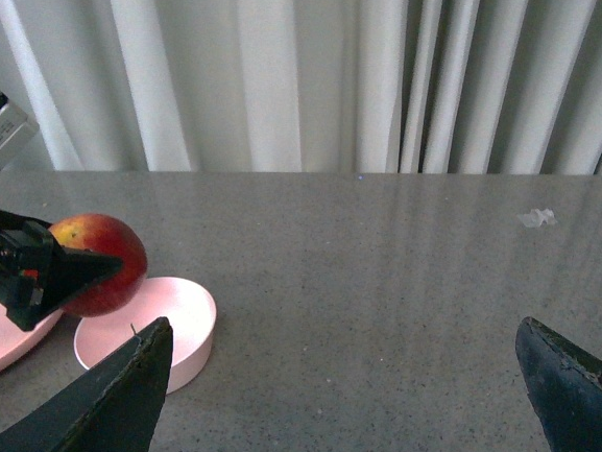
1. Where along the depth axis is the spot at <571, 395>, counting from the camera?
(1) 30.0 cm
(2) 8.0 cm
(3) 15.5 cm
(2)
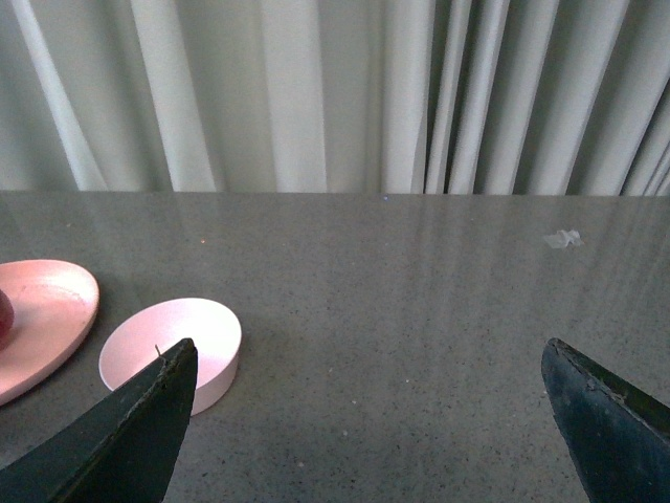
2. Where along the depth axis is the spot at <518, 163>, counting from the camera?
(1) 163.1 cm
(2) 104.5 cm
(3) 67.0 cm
(3)
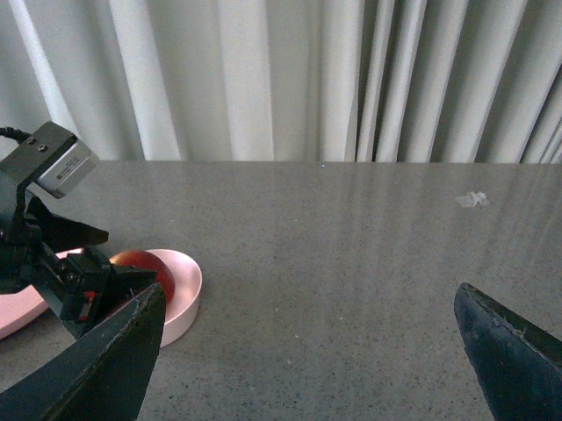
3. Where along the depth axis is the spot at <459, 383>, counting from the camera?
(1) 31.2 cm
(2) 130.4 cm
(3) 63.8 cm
(1)
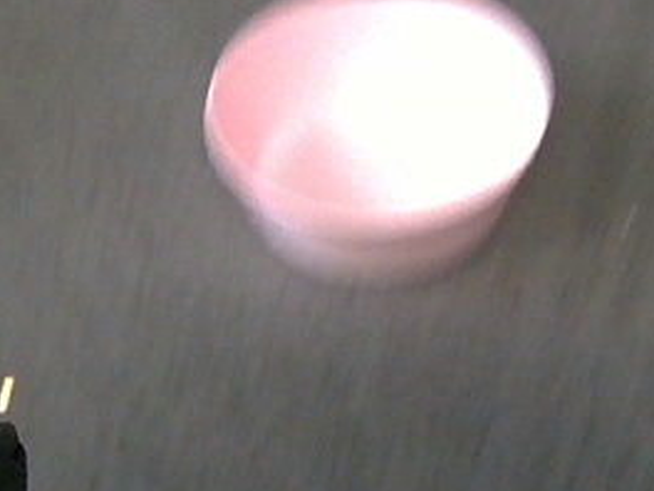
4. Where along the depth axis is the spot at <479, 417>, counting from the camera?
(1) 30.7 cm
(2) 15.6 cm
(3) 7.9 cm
(1)
